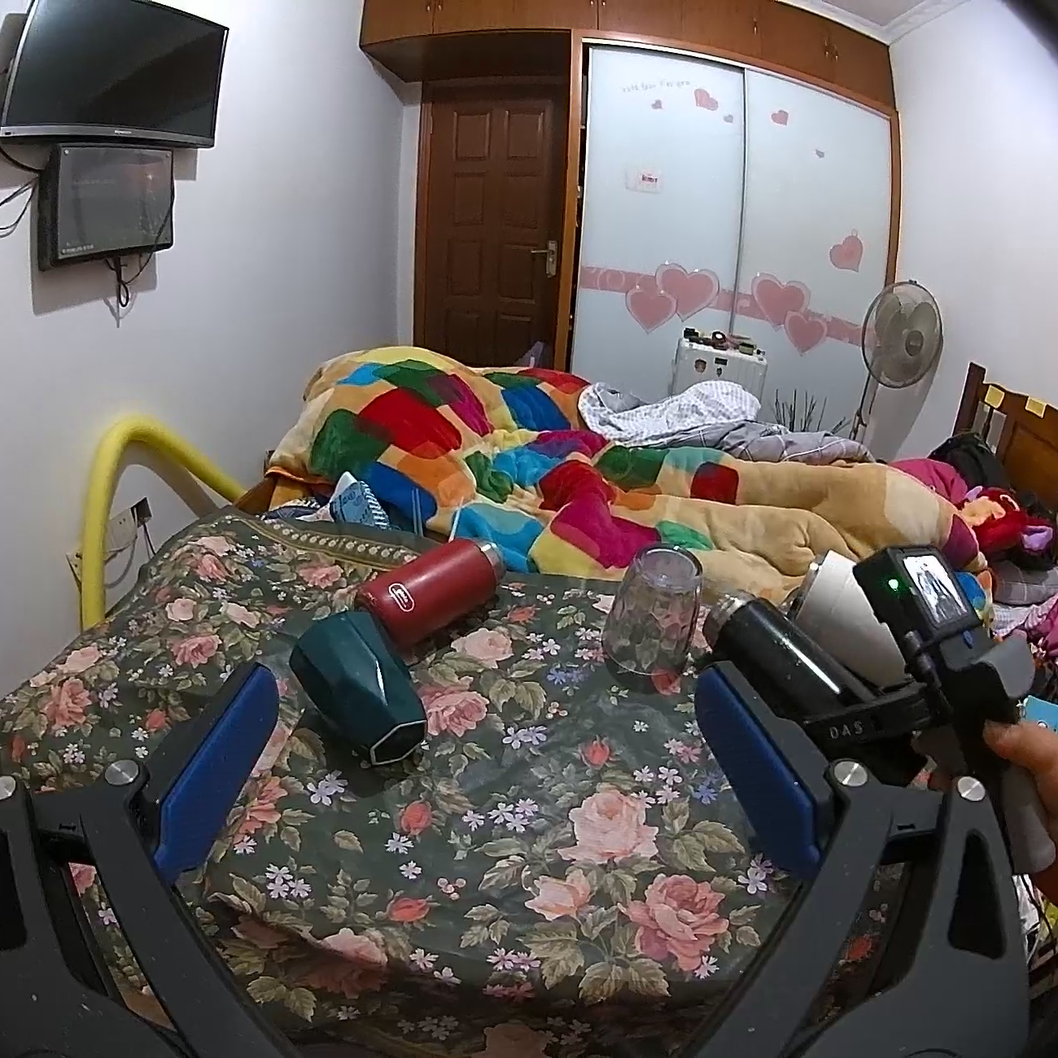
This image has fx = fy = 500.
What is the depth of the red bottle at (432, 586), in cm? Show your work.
Physical size ~ 5.8 cm
Endpoints: (418, 557), (450, 623)
Apparent size = sqrt((450 - 418)**2 + (623 - 557)**2) = 73 px
Distance from the camera = focal length * physical size / apparent size = 500 * 5.8 / 73 = 39.7 cm
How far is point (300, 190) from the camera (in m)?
1.571
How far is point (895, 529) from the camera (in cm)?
59.3
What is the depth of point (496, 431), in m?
1.001
